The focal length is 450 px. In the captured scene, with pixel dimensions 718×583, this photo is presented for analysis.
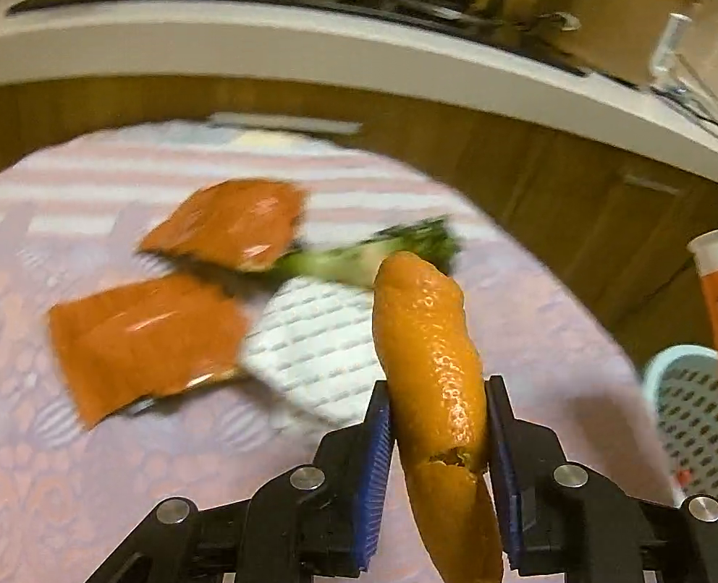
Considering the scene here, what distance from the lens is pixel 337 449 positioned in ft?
0.295

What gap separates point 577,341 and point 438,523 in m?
0.240

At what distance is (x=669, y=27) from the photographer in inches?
18.55

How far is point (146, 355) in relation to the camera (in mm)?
198

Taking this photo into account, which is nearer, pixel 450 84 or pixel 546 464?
pixel 546 464

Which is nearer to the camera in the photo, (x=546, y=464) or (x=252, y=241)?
(x=546, y=464)

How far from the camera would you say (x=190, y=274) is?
251 millimetres

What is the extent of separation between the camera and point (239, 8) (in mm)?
347

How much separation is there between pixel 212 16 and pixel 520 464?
38.8cm

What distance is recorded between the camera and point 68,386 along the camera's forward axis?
18.8 centimetres

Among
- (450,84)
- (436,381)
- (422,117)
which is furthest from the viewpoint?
(422,117)

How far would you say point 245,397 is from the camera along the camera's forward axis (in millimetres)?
215

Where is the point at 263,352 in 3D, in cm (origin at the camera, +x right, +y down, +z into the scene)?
(-4.5, 2.8, 20.5)

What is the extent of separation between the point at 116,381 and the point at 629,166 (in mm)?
600

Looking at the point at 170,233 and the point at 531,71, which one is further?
the point at 531,71

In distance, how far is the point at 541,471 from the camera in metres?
0.076

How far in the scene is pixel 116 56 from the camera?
0.306m

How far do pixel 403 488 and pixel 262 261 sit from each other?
13.8 centimetres

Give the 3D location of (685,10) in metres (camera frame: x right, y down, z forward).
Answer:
(0.494, -0.459, 0.458)

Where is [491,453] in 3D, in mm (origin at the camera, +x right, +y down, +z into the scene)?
(30, 38, 95)

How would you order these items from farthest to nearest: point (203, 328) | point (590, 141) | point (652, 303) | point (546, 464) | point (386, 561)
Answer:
point (652, 303), point (590, 141), point (203, 328), point (386, 561), point (546, 464)

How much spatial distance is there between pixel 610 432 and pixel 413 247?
0.582ft

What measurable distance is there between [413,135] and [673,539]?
43.1cm
